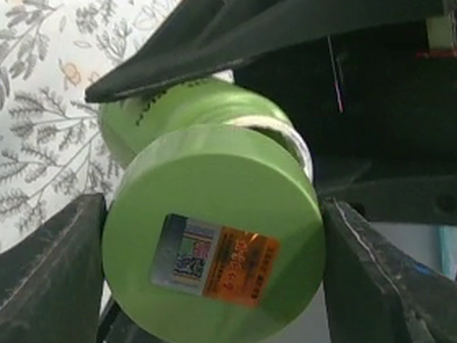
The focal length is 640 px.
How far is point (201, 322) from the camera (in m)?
0.143
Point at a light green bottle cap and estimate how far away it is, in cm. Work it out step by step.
Location: (212, 232)
Edges: (103, 237), (322, 237)
Apparent span = 322 - 103 = 219 px
Actual span ≈ 4.6 cm
Distance = focal length · actual span / apparent span = 640 · 4.6 / 219 = 13.4 cm
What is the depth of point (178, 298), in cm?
14.1
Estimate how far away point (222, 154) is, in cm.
13.1
